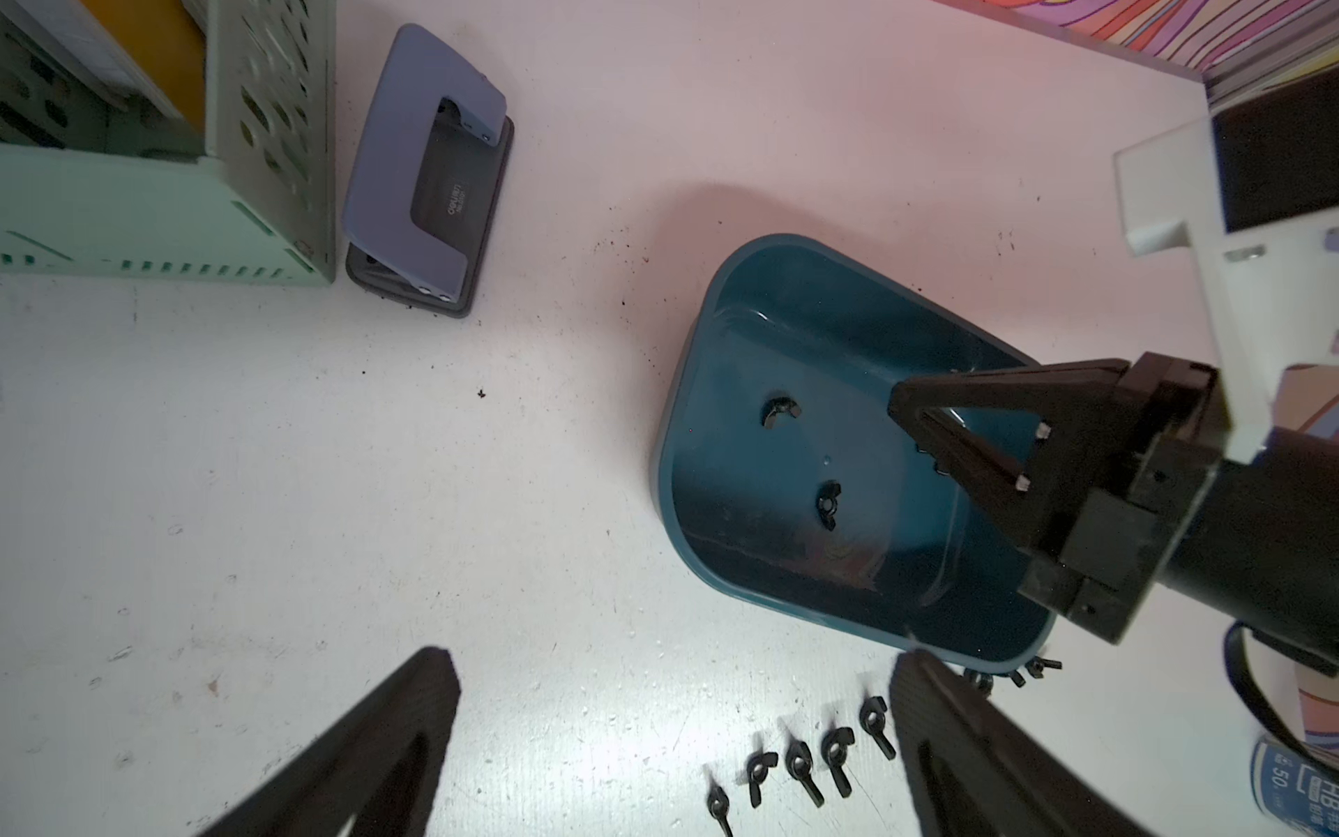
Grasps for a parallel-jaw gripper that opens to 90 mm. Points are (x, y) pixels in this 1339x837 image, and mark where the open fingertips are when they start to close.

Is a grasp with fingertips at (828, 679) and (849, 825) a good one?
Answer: Yes

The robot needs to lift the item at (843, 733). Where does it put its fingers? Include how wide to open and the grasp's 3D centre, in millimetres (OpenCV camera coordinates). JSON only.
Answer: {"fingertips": [[820, 695], [856, 807]], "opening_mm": 66, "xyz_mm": [99, 189, 277]}

